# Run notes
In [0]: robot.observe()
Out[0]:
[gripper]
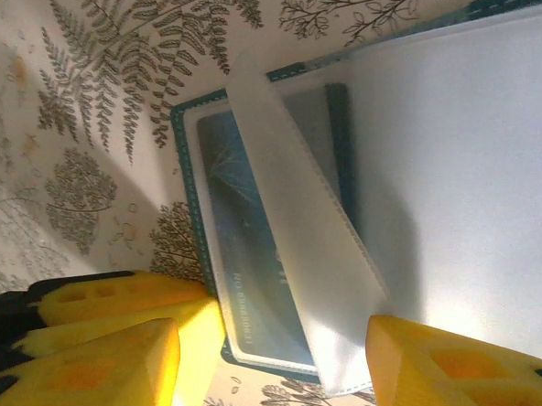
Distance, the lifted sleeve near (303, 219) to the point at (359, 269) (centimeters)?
As the crow flies, the lifted sleeve near (303, 219) to the point at (359, 269) is 2.2 cm.
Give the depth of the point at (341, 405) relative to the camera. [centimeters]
As far as I can tell, the point at (341, 405) is 12.5 cm from the camera.
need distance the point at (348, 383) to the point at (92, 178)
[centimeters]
The distance from the point at (348, 383) to the point at (92, 178) is 15.1 cm.
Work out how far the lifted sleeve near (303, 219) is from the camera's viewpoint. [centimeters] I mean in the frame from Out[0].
The distance from the camera to the lifted sleeve near (303, 219) is 10.7 cm.
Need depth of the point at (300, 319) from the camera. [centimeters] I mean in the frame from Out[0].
Seen from the camera, the point at (300, 319) lies at a depth of 11.5 cm.
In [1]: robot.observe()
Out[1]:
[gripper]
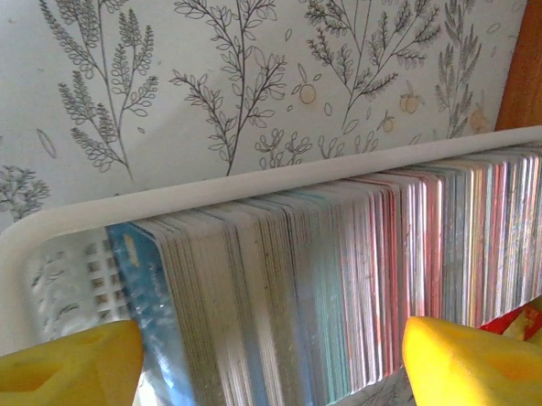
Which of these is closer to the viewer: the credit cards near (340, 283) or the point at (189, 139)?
The nearer to the camera, of the credit cards near (340, 283) and the point at (189, 139), is the credit cards near (340, 283).
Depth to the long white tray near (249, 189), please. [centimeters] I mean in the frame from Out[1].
As far as I can tell, the long white tray near (249, 189) is 12.2 cm from the camera.
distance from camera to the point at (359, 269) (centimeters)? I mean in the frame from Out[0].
The point at (359, 269) has a depth from the camera of 10.3 cm.
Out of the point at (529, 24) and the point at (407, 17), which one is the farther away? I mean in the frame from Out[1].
Of the point at (529, 24) and the point at (407, 17), the one sitting further away is the point at (529, 24).
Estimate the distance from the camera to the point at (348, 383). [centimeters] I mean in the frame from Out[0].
The camera is separated from the point at (348, 383) by 11.1 cm.
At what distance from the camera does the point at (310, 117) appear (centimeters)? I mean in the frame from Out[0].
Looking through the camera, the point at (310, 117) is about 10.5 cm away.
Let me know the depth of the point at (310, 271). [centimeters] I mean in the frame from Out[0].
Seen from the camera, the point at (310, 271) lies at a depth of 10.9 cm.
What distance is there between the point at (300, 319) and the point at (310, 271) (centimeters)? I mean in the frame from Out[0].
The real-world distance between the point at (300, 319) and the point at (310, 271) is approximately 1.8 cm.
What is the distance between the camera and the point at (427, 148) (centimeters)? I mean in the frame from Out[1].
The camera sees the point at (427, 148) at a depth of 15.9 cm.
